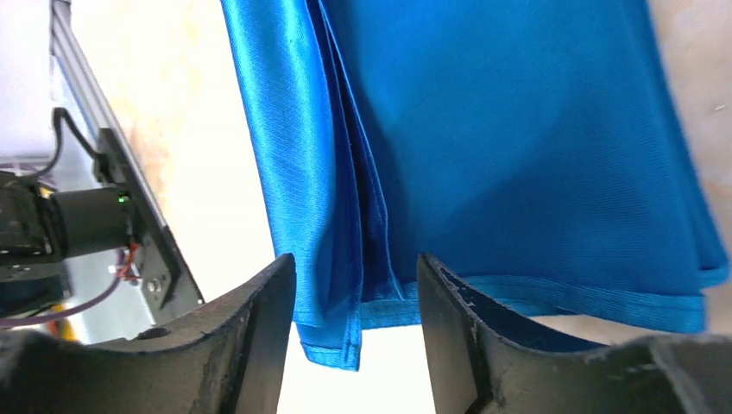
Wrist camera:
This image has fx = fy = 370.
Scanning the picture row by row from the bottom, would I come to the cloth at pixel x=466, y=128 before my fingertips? No.
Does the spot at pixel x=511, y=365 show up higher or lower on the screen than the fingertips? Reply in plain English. The spot at pixel x=511, y=365 is lower in the photo.
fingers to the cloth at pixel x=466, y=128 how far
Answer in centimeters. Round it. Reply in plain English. 7 cm.
